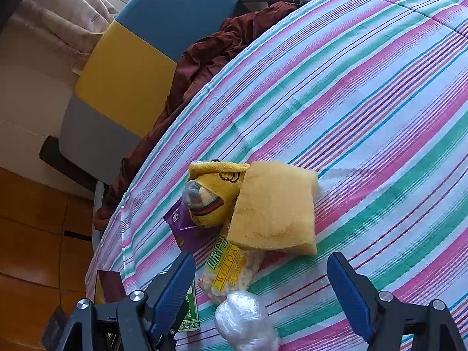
The yellow sponge at column 275, row 210: which way does the striped cloth at column 394, row 86 have to move to get there, right or left?
left
If the robot picked up the yellow sponge at column 275, row 210 and set it down at the purple snack packet at column 190, row 236, would the object move farther from the camera or closer to the camera?
farther
Is the yellow sponge at column 275, row 210 wider than 10cm across?
No
To reach the purple snack packet at column 190, row 236, which way would the striped cloth at column 394, row 86 need to slide across the image, right or left?
left
With the striped cloth at column 394, row 86 as the destination, does the purple snack packet at column 190, row 236 travel closer to the camera or farther from the camera?
closer
Image-space vertical direction of the striped cloth at column 394, row 86 relative to the yellow sponge at column 275, row 210: up or down?
up
From what you can see on screen, is the striped cloth at column 394, row 86 up or down from the purple snack packet at column 190, row 236?
up
